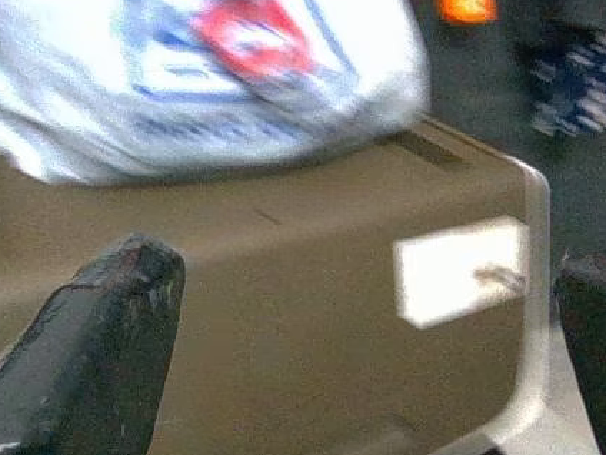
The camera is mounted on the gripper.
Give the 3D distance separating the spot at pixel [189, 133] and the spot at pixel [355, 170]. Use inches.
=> 5.0 in.
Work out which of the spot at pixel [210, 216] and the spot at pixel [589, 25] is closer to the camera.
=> The spot at pixel [210, 216].
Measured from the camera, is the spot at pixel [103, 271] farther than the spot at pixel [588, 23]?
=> No.
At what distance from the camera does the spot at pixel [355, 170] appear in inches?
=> 17.5 in.
